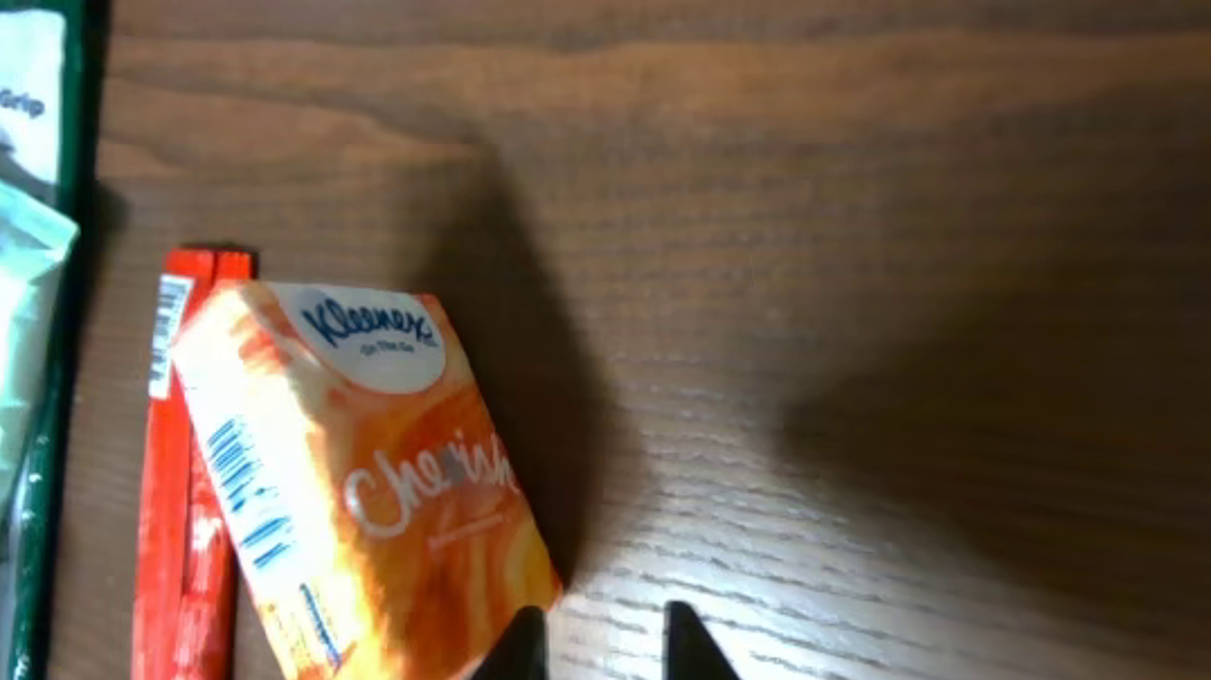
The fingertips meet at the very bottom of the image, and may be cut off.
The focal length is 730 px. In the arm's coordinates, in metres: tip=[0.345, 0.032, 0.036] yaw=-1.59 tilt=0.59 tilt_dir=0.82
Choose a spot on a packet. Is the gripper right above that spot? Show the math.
Packet: at (390, 550)
Spot straight below the gripper: (708, 578)
Error right in the image ≈ -0.037 m
Error up in the image ≈ 0.011 m
Image right, in the arm's axes = (cos(yaw), sin(yaw)) = (cos(-1.59), sin(-1.59)) = (-0.019, -1.000)
Image up, in the arm's axes = (-sin(yaw), cos(yaw)) = (1.000, -0.019)
Move = error right × image right + error up × image up = -0.037 × (-0.019, -1.000) + 0.011 × (1.000, -0.019) = (0.012, 0.037) m
Goal = tip + move = (0.345, 0.032) + (0.012, 0.037) = (0.357, 0.069) m
Distance to move = √(0.012² + 0.037²) = 0.039 m
Lined up (within 0.02 m)? 0.039 ≥ 0.02, so no
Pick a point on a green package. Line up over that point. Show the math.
Green package: at (1, 55)
Spot straight below the gripper: (708, 578)
Error right in the image ≈ -0.218 m
Error up in the image ≈ 0.132 m
Image right, in the arm's axes = (cos(yaw), sin(yaw)) = (cos(-1.59), sin(-1.59)) = (-0.019, -1.000)
Image up, in the arm's axes = (-sin(yaw), cos(yaw)) = (1.000, -0.019)
Move = error right × image right + error up × image up = -0.218 × (-0.019, -1.000) + 0.132 × (1.000, -0.019) = (0.136, 0.215) m
Goal = tip + move = (0.345, 0.032) + (0.136, 0.215) = (0.481, 0.247) m
Distance to move = √(0.136² + 0.215²) = 0.254 m
Lined up to begin with (within 0.02 m)? 0.254 ≥ 0.02, so no
